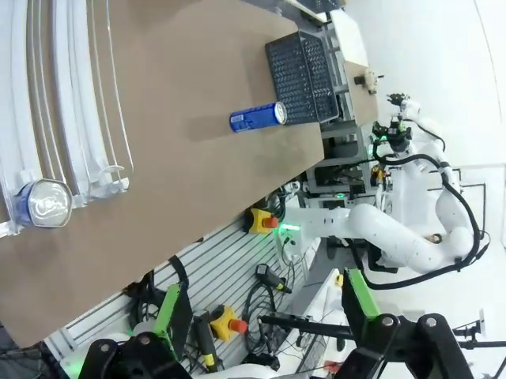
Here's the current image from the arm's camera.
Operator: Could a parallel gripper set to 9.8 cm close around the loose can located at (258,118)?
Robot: yes
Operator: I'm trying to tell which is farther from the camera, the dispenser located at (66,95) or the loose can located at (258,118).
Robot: the loose can
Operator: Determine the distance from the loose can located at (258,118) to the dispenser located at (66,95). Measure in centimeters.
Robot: approx. 41.4 cm
